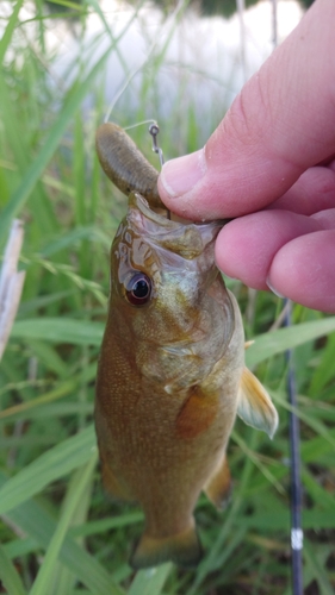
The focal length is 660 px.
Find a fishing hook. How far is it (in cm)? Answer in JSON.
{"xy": [157, 149], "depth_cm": 16.4}
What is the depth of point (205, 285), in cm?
16.5
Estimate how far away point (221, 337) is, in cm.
16.7
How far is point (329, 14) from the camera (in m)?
0.137
